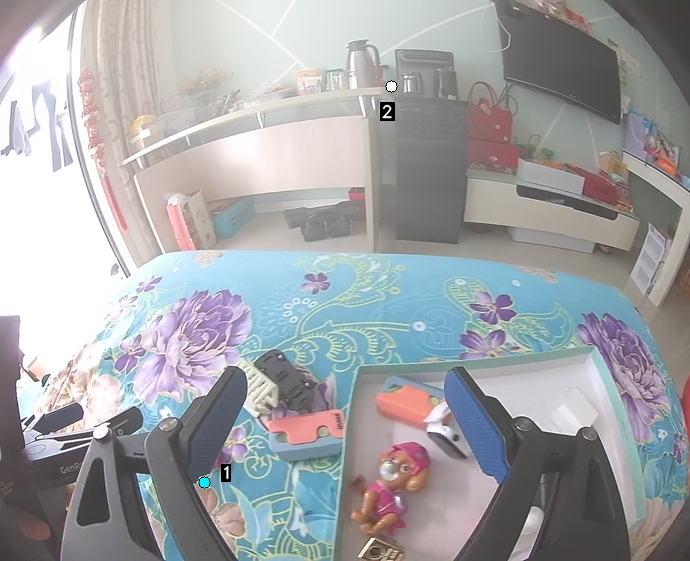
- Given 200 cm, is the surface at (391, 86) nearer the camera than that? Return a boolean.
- true
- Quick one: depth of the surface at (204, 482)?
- about 17.7 cm
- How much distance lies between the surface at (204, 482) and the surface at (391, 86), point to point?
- about 158.4 cm
